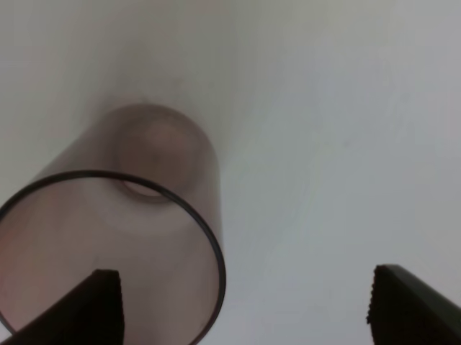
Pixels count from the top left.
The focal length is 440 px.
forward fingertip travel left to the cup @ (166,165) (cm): 10.0
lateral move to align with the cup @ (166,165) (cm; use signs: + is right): -3.6
